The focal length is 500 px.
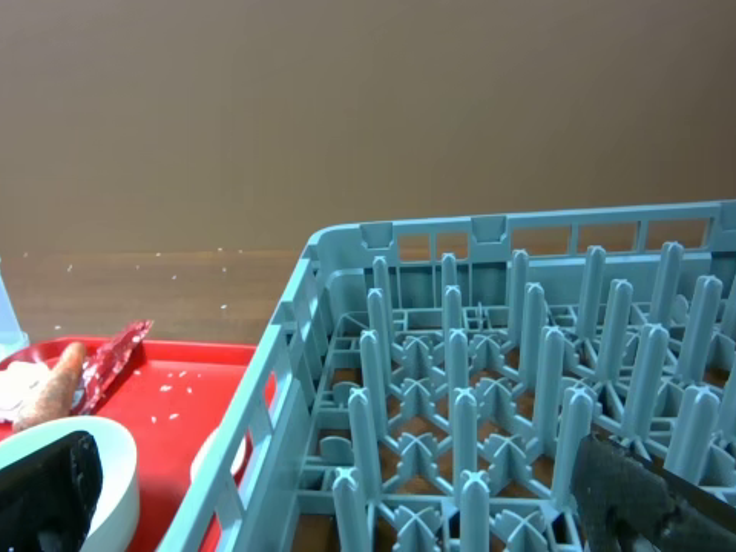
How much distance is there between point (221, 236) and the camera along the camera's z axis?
64.7cm

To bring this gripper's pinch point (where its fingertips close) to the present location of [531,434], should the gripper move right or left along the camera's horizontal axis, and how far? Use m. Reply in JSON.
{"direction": "right", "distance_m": 0.105}

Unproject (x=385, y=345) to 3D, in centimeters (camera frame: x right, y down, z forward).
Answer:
(1.2, 4.9, 35.5)

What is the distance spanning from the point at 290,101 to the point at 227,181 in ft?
0.426

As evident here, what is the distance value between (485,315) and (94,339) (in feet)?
1.182

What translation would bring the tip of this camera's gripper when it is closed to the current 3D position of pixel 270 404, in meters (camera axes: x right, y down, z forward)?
(-0.052, 0.042, 0.201)

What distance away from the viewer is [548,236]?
427 mm

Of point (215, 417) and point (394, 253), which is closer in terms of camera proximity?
point (215, 417)

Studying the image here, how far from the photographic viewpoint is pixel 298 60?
534 mm

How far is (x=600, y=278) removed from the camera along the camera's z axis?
36.9 centimetres

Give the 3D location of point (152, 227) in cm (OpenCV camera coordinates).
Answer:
(-29.2, -6.5, 65.6)

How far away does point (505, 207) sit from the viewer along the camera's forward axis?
0.571 metres

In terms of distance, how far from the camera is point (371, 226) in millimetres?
430

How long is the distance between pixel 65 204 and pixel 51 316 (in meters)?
0.201

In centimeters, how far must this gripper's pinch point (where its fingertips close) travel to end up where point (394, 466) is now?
22.2

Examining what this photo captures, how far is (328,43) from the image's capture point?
522 mm

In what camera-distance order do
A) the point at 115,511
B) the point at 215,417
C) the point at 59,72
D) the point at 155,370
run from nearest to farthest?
1. the point at 115,511
2. the point at 215,417
3. the point at 155,370
4. the point at 59,72

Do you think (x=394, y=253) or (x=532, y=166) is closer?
(x=394, y=253)

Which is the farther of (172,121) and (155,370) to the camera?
(172,121)

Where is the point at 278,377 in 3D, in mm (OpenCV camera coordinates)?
(-53, 60, 292)

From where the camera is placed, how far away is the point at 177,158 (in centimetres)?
60.7

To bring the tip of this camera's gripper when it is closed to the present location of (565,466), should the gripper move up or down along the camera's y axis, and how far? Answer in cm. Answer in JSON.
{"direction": "down", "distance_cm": 6.1}

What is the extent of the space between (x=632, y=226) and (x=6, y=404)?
521 mm

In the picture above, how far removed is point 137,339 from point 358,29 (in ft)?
1.244

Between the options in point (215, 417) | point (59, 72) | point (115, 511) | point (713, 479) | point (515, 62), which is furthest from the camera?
point (59, 72)

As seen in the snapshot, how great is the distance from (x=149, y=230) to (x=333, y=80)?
324 mm

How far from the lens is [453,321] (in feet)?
1.148
